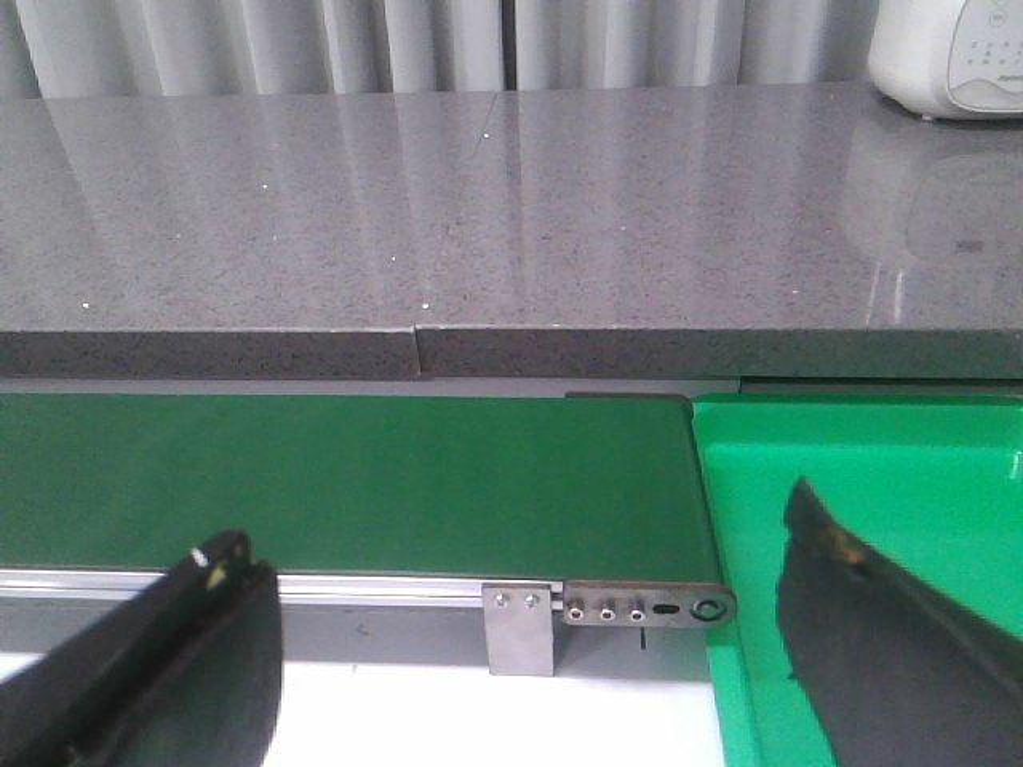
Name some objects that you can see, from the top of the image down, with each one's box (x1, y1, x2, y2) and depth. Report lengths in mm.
1. white appliance: [868, 0, 1023, 120], 803 mm
2. green tray: [695, 395, 1023, 767], 520 mm
3. dark green panel: [0, 395, 716, 580], 434 mm

